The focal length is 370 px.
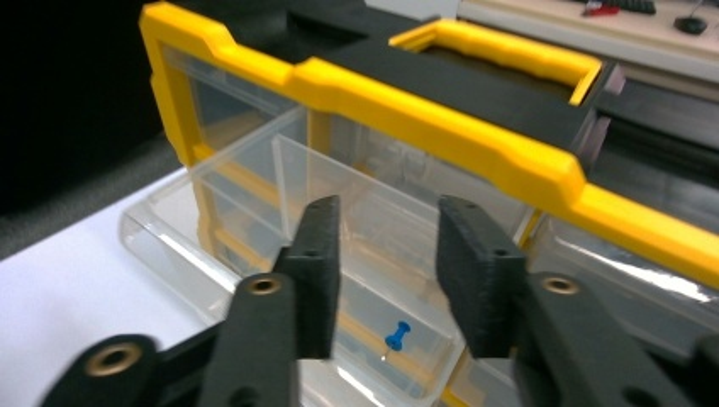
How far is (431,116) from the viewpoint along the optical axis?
15.0 cm

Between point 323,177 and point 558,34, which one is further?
point 558,34

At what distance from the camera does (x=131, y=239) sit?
0.412 feet

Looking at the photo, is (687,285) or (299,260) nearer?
(299,260)

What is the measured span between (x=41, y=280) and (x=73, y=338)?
0.103m

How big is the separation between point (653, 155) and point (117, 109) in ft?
5.324

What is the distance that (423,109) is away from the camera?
0.500 feet

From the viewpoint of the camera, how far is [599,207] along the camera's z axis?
0.413 ft

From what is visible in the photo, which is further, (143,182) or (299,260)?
(143,182)

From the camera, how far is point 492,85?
17.7cm

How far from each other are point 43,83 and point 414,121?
1434 millimetres

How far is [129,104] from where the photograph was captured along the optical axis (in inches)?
55.11

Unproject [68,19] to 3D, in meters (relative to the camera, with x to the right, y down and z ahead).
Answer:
(-0.872, -0.553, 1.101)

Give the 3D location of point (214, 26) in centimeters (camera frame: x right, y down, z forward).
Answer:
(-8.2, -10.1, 20.9)

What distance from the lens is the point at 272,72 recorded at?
19.0cm

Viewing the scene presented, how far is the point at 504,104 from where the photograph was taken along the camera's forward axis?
162mm

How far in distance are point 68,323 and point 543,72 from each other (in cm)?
50.8

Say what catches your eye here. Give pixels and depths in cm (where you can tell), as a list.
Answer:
- clear drawer [221, 195]
- yellow carry handle [501, 48]: 23.7 cm
- blue pushpin [395, 336]
